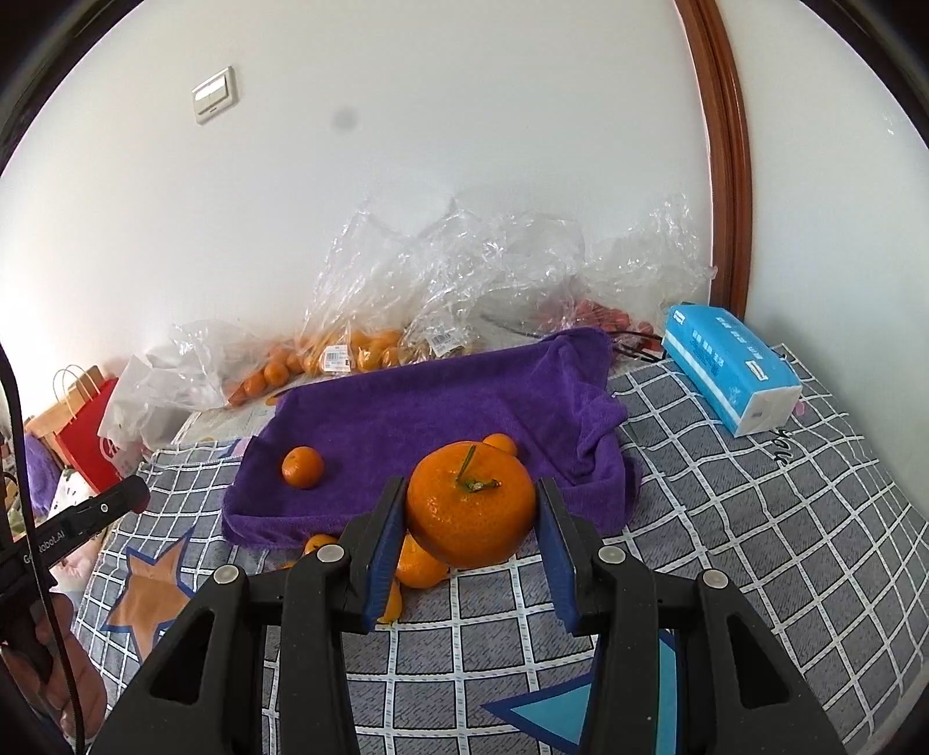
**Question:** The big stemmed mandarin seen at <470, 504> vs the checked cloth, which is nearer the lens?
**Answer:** The big stemmed mandarin.

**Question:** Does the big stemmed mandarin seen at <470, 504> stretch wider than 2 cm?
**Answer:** Yes.

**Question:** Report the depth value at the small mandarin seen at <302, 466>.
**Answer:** 29.9 cm.

